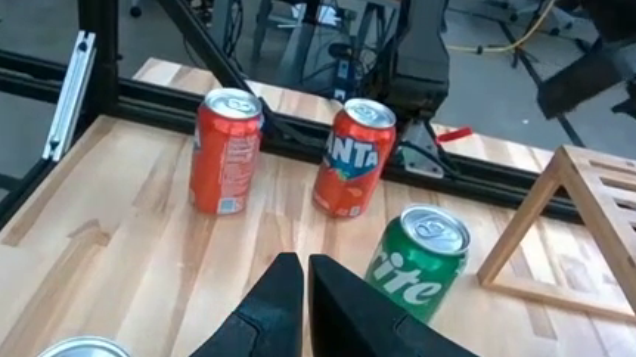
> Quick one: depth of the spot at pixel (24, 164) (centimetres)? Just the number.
172.2
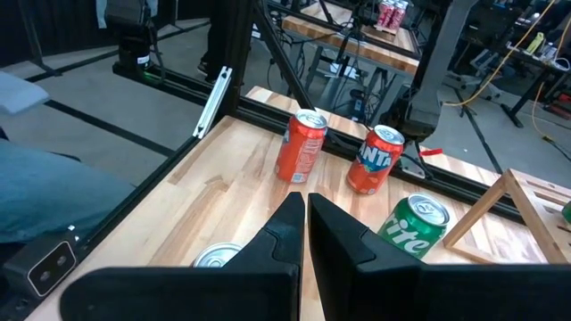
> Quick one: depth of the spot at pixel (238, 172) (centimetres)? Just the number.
50.8
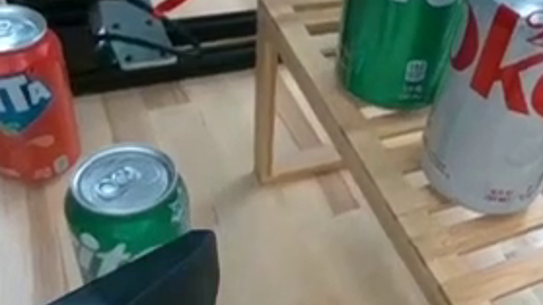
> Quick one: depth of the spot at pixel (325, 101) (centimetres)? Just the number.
35.0
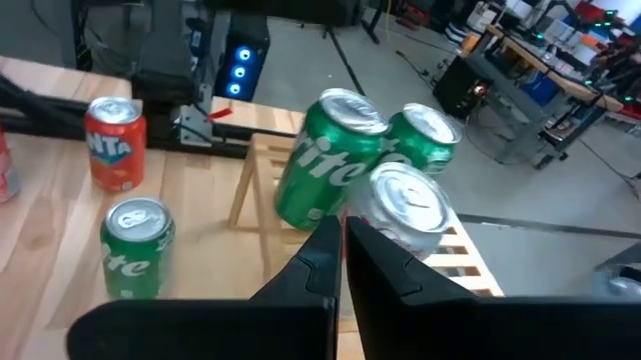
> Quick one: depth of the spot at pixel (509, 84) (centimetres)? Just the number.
308.0
